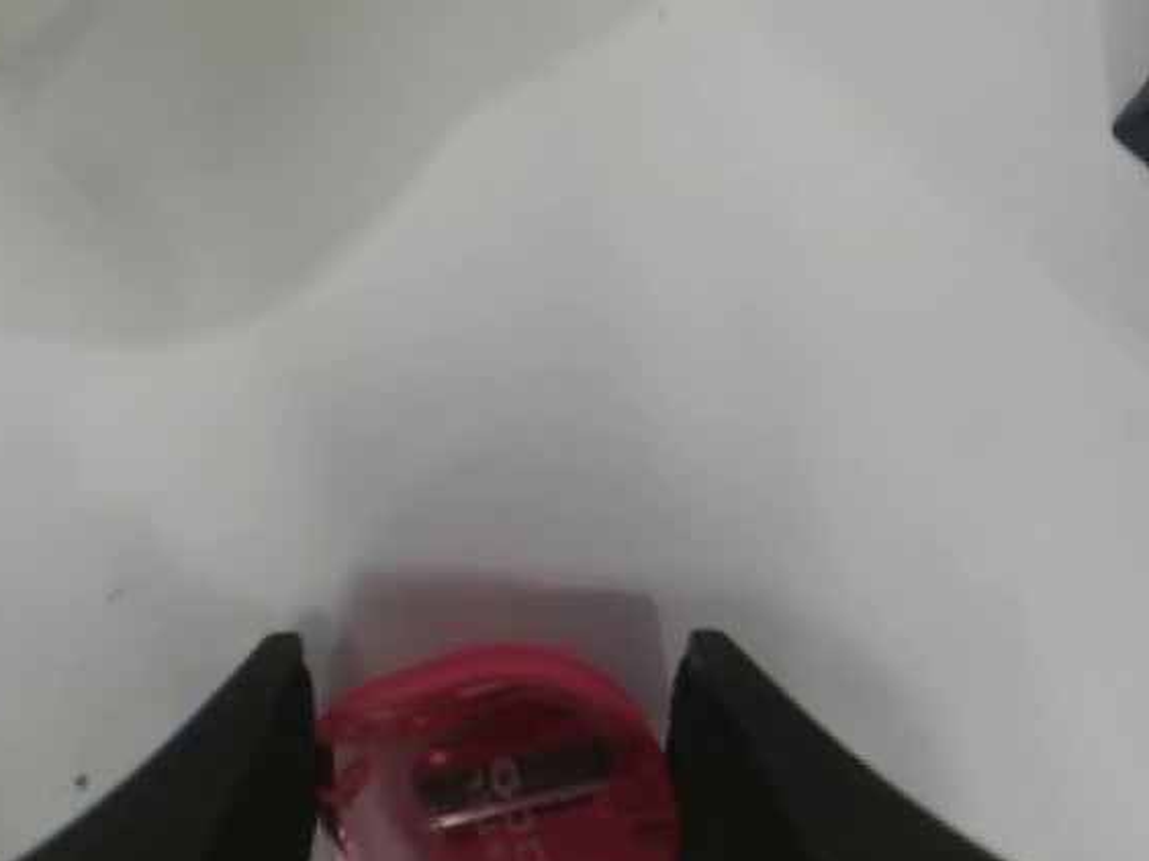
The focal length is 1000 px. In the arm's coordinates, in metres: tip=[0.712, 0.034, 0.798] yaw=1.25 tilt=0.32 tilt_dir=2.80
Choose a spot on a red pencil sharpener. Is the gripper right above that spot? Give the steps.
Red pencil sharpener: pixel (506, 800)
Where the gripper would land: (489, 662)
Offset right in the image ≈ 0.001 m
Offset up in the image ≈ -0.010 m
Image right, in the arm's axes = (cos(yaw), sin(yaw)) = (cos(1.25), sin(1.25)) = (0.315, 0.949)
Image up, in the arm's axes = (-sin(yaw), cos(yaw)) = (-0.949, 0.315)
Move = offset right × image right + offset up × image up = 0.001 × (0.315, 0.949) + (-0.010) × (-0.949, 0.315) = (0.010, -0.002) m
Target = tip + move = (0.712, 0.034) + (0.010, -0.002) = (0.722, 0.032) m
Distance to move = √(0.010² + (-0.002)²) = 0.010 m
Lined up (within 0.02 m)? 0.010 < 0.02, so yes
